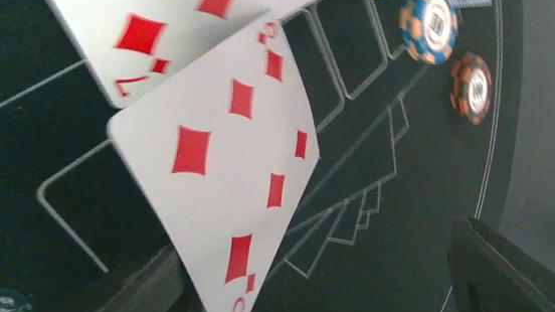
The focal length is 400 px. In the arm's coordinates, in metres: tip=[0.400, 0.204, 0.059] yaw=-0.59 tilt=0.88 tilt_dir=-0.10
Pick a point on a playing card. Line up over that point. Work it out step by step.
Playing card: pixel (228, 190)
Spot straight below the gripper: (264, 213)
Offset right in the picture ≈ -0.013 m
Offset up in the picture ≈ 0.011 m
Picture right, in the arm's axes = (cos(yaw), sin(yaw)) = (cos(-0.59), sin(-0.59)) = (0.831, -0.556)
Picture up, in the arm's axes = (-sin(yaw), cos(yaw)) = (0.556, 0.831)
Move = offset right × picture right + offset up × picture up = -0.013 × (0.831, -0.556) + 0.011 × (0.556, 0.831) = (-0.005, 0.016) m
Target = tip + move = (0.400, 0.204) + (-0.005, 0.016) = (0.395, 0.220) m
Length of the move = √((-0.005)² + 0.016²) = 0.017 m
Lined up before the move (within 0.02 m)? 0.017 < 0.02, so yes
